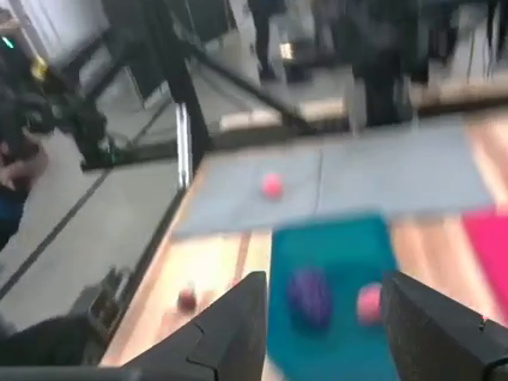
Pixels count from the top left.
**How far does the shallow teal plastic container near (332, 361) sit to either side of the jaws?**
Right by 0.032 m.

**Compute the distance along the gripper's forward axis from the finger tips to the shallow teal plastic container.**
0.201 m.

**How much up-down offset separates the shallow teal plastic container from the TCP's approach line in the tool frame?**
Down by 0.199 m.

